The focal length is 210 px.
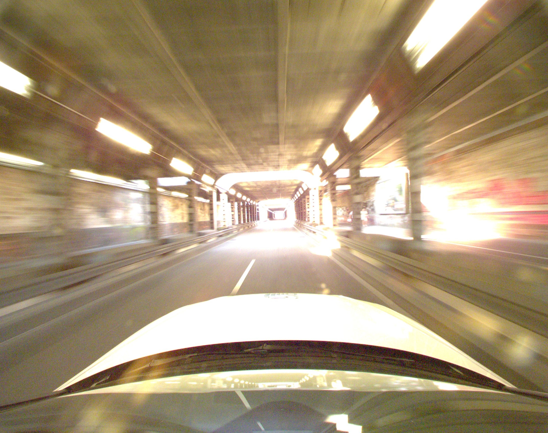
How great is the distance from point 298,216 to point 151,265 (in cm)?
2563

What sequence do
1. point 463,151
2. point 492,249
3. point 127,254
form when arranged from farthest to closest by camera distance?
point 463,151, point 492,249, point 127,254

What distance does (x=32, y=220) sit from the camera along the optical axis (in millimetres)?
9120

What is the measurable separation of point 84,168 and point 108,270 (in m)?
9.26

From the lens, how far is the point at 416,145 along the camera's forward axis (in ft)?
14.4

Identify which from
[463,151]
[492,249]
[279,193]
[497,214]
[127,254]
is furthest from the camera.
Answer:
[279,193]

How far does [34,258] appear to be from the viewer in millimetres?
8967

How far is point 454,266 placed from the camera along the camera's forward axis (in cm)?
282

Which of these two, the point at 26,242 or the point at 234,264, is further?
the point at 26,242

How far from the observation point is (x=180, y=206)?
2285 centimetres

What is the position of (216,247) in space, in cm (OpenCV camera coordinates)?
(-338, 177, 1133)

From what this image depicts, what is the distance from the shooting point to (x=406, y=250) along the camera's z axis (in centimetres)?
450

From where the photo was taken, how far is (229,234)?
1716 cm

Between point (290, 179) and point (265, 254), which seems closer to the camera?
point (265, 254)

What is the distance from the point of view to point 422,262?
3448 mm

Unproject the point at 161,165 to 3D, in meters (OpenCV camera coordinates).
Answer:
(-4.83, -2.05, 8.53)

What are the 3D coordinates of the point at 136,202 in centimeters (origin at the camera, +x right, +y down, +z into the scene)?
(-1088, -94, 1572)

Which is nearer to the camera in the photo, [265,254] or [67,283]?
[67,283]

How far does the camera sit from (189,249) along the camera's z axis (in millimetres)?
9506

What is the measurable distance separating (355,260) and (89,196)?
1459cm

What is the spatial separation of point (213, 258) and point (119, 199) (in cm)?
1058

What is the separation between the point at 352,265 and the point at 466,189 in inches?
335

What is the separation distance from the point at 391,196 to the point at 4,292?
18.7 meters
